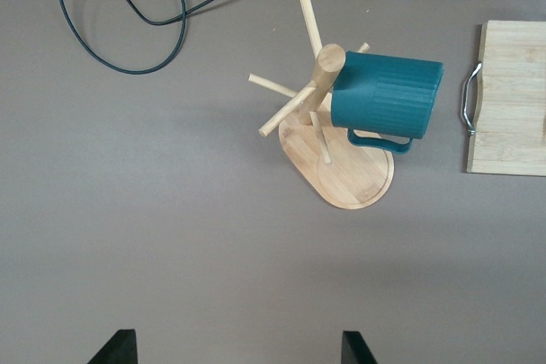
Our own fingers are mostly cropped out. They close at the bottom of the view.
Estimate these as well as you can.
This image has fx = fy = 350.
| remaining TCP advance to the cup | 0.195 m |
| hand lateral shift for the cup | right 0.130 m |
